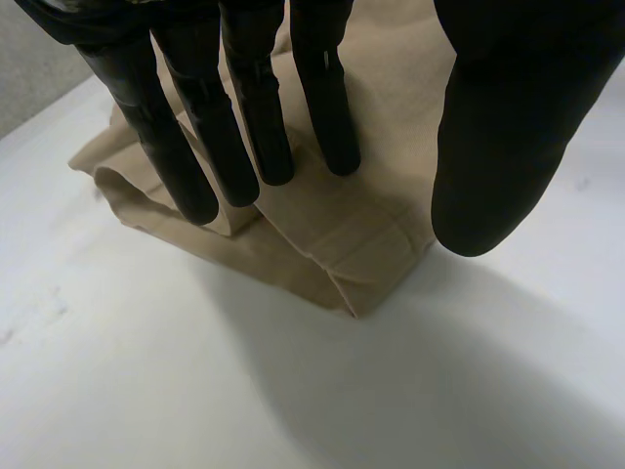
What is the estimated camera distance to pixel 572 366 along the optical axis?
4.81 inches

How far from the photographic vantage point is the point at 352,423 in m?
0.126

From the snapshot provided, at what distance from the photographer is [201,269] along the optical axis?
0.630 feet

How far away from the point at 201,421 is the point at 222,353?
0.085 feet

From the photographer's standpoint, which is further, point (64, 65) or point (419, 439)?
point (64, 65)

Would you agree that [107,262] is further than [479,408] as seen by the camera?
Yes

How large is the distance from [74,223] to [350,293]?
237 mm

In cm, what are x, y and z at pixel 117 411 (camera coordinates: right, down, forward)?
(-8.0, 7.1, 15.5)

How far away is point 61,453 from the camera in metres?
0.152

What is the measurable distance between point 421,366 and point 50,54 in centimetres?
76.6

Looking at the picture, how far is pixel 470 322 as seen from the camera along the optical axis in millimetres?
136

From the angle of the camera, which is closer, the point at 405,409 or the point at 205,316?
the point at 405,409

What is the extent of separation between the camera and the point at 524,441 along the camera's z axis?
113 millimetres

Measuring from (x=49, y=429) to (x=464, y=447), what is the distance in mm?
167

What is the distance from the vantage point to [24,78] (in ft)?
2.035

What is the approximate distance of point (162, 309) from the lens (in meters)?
0.183

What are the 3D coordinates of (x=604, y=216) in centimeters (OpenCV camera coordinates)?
(11.7, -0.9, 15.3)
